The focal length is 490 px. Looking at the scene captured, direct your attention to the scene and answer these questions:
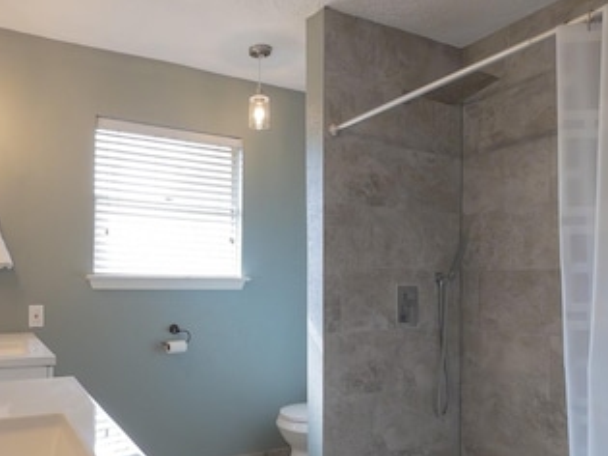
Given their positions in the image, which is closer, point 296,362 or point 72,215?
point 72,215

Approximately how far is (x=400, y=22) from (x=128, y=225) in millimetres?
1687

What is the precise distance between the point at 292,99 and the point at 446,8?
1.04m

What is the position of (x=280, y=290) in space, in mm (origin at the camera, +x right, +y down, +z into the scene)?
(-164, 404, 3025)

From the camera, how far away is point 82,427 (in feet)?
2.90

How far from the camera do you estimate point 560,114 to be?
162cm

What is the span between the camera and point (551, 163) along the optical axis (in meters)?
2.37

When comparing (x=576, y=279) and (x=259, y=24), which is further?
(x=259, y=24)

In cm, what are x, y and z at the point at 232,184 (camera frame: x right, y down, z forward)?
(-45, -24, 296)

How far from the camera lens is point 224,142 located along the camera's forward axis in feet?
9.64

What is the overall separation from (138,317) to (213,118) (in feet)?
3.99

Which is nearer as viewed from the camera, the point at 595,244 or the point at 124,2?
the point at 595,244

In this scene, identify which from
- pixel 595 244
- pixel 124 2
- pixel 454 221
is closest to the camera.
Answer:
pixel 595 244

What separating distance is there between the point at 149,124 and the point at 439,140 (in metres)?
1.53

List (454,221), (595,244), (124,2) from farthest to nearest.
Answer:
(454,221), (124,2), (595,244)

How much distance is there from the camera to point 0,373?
1.54 metres

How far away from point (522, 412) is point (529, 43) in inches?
62.8

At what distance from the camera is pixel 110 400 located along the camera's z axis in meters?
2.42

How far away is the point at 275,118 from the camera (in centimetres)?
312

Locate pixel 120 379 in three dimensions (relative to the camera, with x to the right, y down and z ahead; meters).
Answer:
(-0.99, 0.81, 2.45)

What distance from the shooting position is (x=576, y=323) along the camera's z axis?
150 cm

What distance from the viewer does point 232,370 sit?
279 cm

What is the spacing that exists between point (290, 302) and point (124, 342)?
1.04 meters
